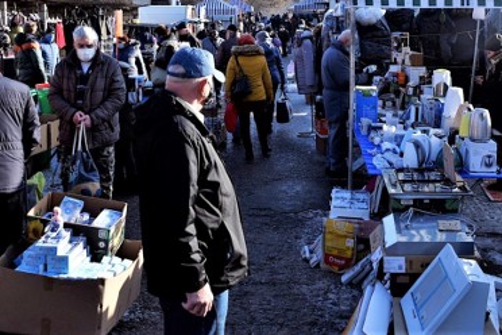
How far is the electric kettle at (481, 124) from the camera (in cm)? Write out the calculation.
Edge pixels: (480, 107), (480, 141)
Real size: about 29.1 cm
Size in the image = 141 - 107 = 34 px
Focal length: about 630 px
Depth = focal length * real size / size in the image = 630 * 29.1 / 34 = 539.2 cm
